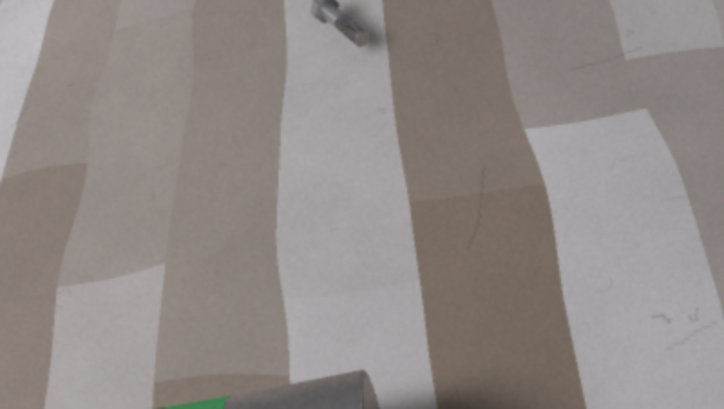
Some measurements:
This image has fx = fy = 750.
Please report the distance between the lens and pixel [457, 203].
Answer: 8.2 inches.
Looking at this photo, is the bolt at [337, 20] or pixel [428, 330] farther from where the picture was taken?
Answer: The bolt at [337, 20].
Give me the range from the camera to pixel [123, 221].
Answer: 9.0 inches.
Distance of the bolt at [337, 20] relative to pixel [123, 221]?
Answer: 3.9 inches.
Estimate depth: pixel [9, 380].
Answer: 8.0 inches.
Tell me the distance from the camera to pixel [375, 384].
Answer: 7.2 inches.
Looking at this photo, what's the depth of pixel [268, 361]?
Answer: 7.5 inches.
